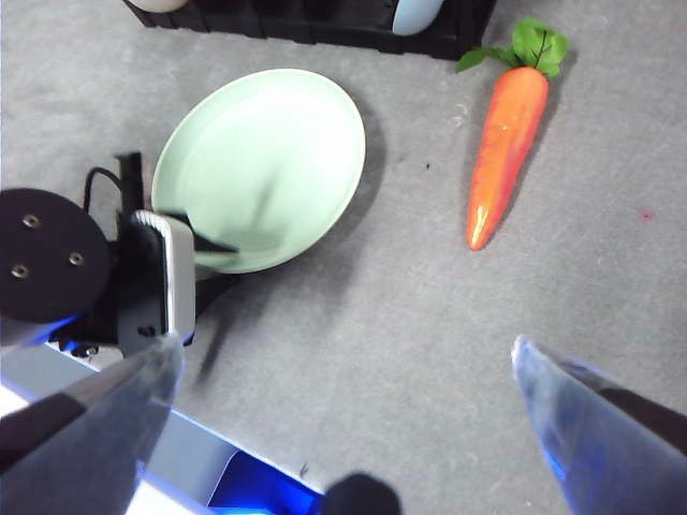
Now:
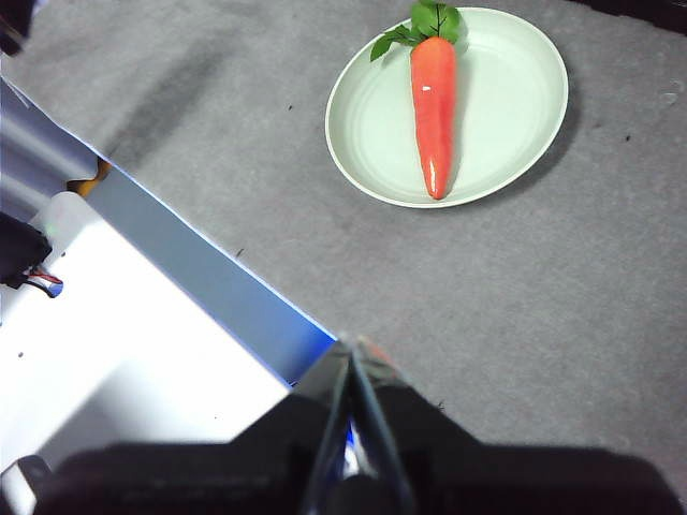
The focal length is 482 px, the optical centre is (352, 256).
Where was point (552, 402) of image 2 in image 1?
[404, 436]
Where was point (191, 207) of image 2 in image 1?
hidden
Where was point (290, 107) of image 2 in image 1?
hidden
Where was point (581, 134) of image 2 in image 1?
[388, 170]
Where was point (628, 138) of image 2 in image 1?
[428, 166]
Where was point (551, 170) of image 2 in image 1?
[368, 209]
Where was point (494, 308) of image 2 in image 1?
[339, 354]
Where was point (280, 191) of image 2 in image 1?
hidden
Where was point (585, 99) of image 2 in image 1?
[387, 137]
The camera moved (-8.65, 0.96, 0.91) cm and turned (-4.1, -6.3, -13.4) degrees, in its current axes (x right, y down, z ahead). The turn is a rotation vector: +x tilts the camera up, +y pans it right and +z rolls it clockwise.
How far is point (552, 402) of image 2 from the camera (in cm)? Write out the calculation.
Same point in image 1: (404, 436)
Lens distortion: small
Without the rotation = (404, 436) rotated by (4.1, 6.3, 13.4) degrees = (417, 413)
Disparity in x = 417 − 552 = -135 px
Pixels from centre = 417 − 352 = 65 px
Depth = (focal length × move right − pixels from centre × move ahead) / disparity = (482 × (-8.65) − 65 × 0.91) / (-135) = (-4169.3 − 59.15) / (-135) = -4228.45 / (-135) = 31.3 cm
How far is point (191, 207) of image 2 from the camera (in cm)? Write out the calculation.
Same point in image 1: hidden, so can't triangulate
Depth by eye ≈ 46.8 cm
